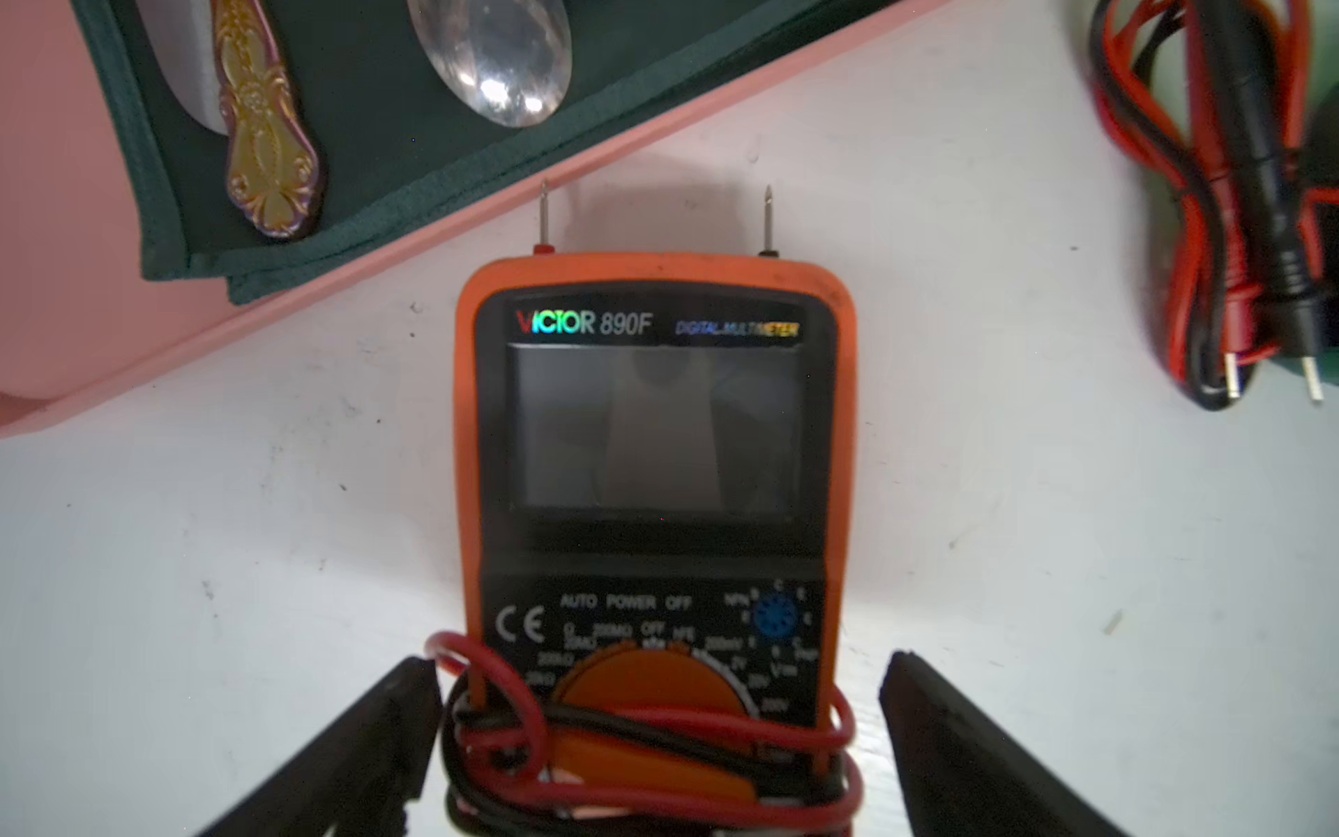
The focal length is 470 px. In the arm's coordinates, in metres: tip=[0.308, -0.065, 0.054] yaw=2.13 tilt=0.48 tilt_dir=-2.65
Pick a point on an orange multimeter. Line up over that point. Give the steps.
Orange multimeter: at (657, 376)
Where the gripper would land: (661, 674)
Offset right in the picture ≈ -0.001 m
Offset up in the picture ≈ 0.056 m
Picture right, in the arm's axes = (cos(yaw), sin(yaw)) = (cos(2.13), sin(2.13)) = (-0.531, 0.848)
Picture up, in the arm's axes = (-sin(yaw), cos(yaw)) = (-0.848, -0.531)
Move = offset right * picture right + offset up * picture up = -0.001 * (-0.531, 0.848) + 0.056 * (-0.848, -0.531) = (-0.047, -0.031) m
New position = tip + move = (0.308, -0.065) + (-0.047, -0.031) = (0.261, -0.096) m
Length of the move = sqrt((-0.047)^2 + (-0.031)^2) = 0.056 m
Lined up to begin with (within 0.02 m)? 0.056 >= 0.02, so no
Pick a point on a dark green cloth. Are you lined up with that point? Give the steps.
Dark green cloth: at (415, 155)
Where the gripper would land: (661, 674)
Offset right in the picture ≈ -0.067 m
Offset up in the picture ≈ 0.116 m
Picture right, in the arm's axes = (cos(yaw), sin(yaw)) = (cos(2.13), sin(2.13)) = (-0.531, 0.848)
Picture up, in the arm's axes = (-sin(yaw), cos(yaw)) = (-0.848, -0.531)
Move = offset right * picture right + offset up * picture up = -0.067 * (-0.531, 0.848) + 0.116 * (-0.848, -0.531) = (-0.063, -0.118) m
New position = tip + move = (0.308, -0.065) + (-0.063, -0.118) = (0.245, -0.183) m
Length of the move = sqrt((-0.063)^2 + (-0.118)^2) = 0.134 m
Lined up (within 0.02 m)? 0.134 >= 0.02, so no
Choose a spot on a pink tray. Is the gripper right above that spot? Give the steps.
Pink tray: at (104, 338)
Where the gripper would land: (661, 674)
Offset right in the picture ≈ -0.160 m
Offset up in the picture ≈ 0.070 m
Picture right, in the arm's axes = (cos(yaw), sin(yaw)) = (cos(2.13), sin(2.13)) = (-0.531, 0.848)
Picture up, in the arm's axes = (-sin(yaw), cos(yaw)) = (-0.848, -0.531)
Move = offset right * picture right + offset up * picture up = -0.160 * (-0.531, 0.848) + 0.070 * (-0.848, -0.531) = (0.026, -0.173) m
New position = tip + move = (0.308, -0.065) + (0.026, -0.173) = (0.334, -0.238) m
Length of the move = sqrt(0.026^2 + (-0.173)^2) = 0.175 m
Lined up (within 0.02 m)? 0.175 >= 0.02, so no
